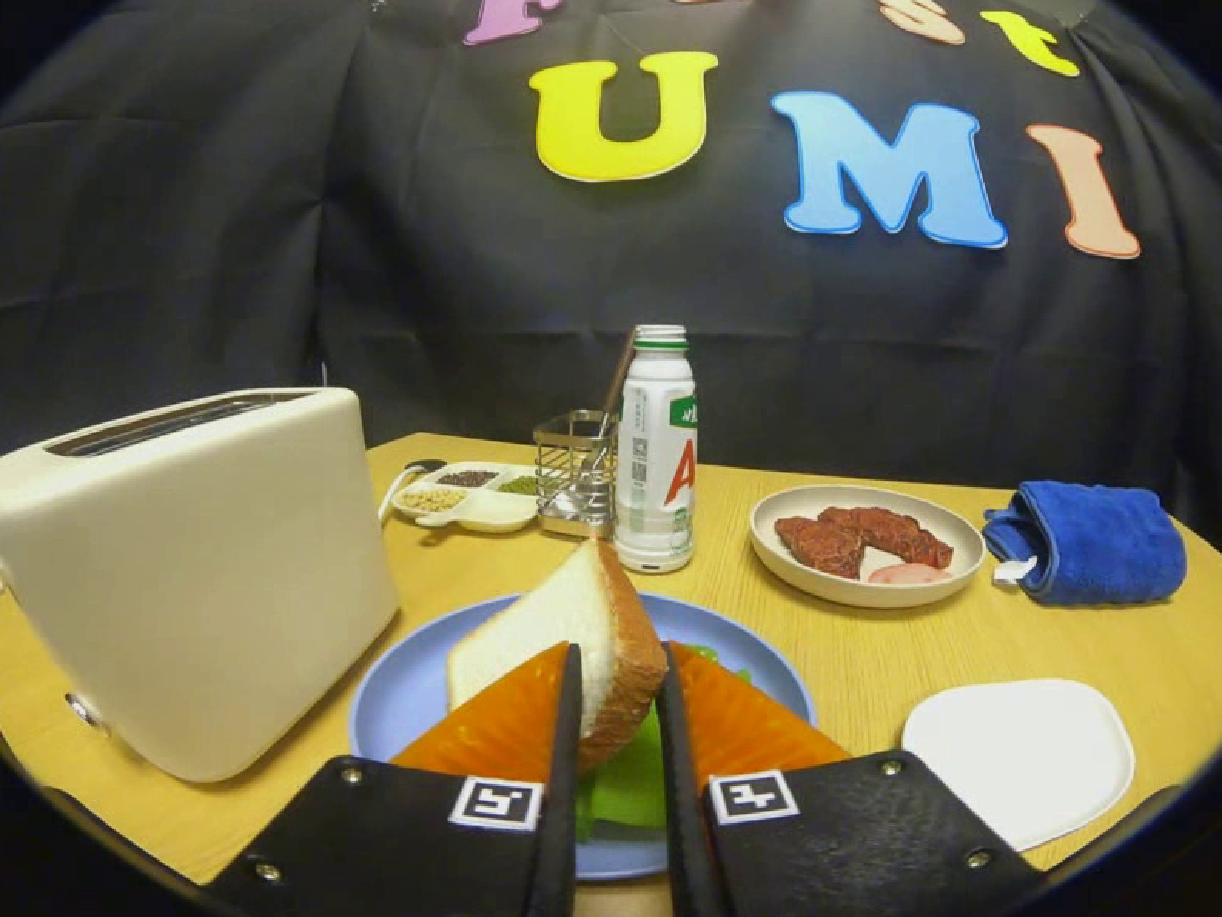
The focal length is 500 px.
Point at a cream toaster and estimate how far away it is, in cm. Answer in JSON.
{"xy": [202, 569], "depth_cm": 13.4}
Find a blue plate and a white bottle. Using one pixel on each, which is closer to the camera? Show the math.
Blue plate: pixel (410, 700), depth ≈ 19.7 cm
White bottle: pixel (657, 453), depth ≈ 35.8 cm
Compare the depths: 19.7 < 35.8
Closer: blue plate
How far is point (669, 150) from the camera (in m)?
0.62
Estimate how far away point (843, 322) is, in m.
0.61
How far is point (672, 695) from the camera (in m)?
0.10
